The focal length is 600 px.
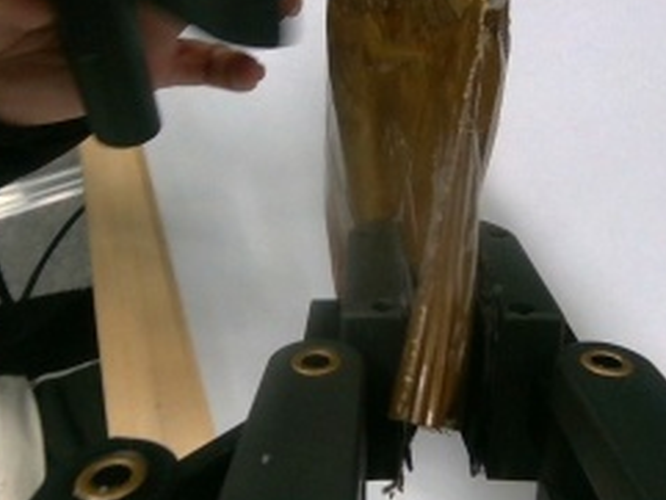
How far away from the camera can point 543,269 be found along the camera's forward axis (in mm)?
306

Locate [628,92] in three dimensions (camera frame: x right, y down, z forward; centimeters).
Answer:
(19.1, -10.2, 37.5)

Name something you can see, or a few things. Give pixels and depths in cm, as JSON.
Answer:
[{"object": "foil", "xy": [432, 285], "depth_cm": 8.0}, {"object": "wrapper", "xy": [410, 78], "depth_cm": 9.2}]

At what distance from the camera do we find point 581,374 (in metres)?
0.070

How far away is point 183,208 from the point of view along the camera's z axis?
37.5cm

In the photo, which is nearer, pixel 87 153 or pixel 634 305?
pixel 634 305

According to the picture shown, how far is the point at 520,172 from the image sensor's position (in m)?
0.349

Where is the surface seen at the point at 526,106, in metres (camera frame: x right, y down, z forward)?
(0.126, -0.093, 0.382)

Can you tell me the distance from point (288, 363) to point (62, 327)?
0.425 meters

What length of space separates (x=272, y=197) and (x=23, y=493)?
20.6 cm

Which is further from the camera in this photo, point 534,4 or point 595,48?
point 534,4

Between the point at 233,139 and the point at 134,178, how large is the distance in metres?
0.075

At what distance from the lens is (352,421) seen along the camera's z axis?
64mm

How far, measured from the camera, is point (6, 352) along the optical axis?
0.419 metres

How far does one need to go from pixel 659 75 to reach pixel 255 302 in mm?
297

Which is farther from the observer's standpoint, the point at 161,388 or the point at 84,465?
the point at 161,388

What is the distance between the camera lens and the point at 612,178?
33.5 centimetres

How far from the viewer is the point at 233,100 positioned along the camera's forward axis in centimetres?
43.3
